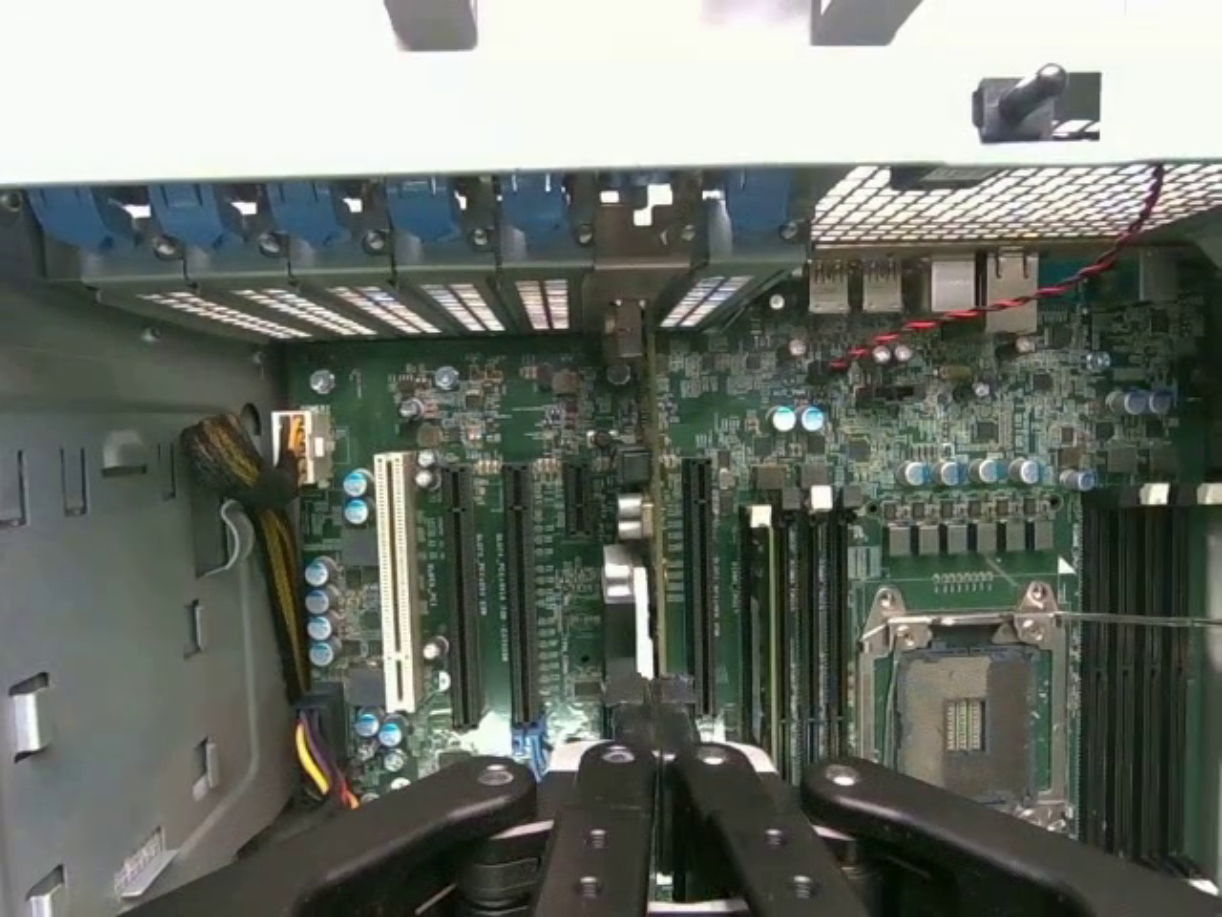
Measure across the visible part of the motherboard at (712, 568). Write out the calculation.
True size: about 27.3 cm
Edge pixels: (311, 592), (1088, 547)
Apparent size = sqrt((1088 - 311)^2 + (592 - 547)^2) = 778 px
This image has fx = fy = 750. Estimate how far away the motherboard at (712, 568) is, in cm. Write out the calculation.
Depth = focal length * true size / apparent size = 750 * 27.3 / 778 = 26.3 cm
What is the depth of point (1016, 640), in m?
0.268
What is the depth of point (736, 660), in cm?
26.4
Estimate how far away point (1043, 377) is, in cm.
26.4
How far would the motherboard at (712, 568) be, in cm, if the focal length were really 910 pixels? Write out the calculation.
Depth = focal length * true size / apparent size = 910 * 27.3 / 778 = 31.9 cm
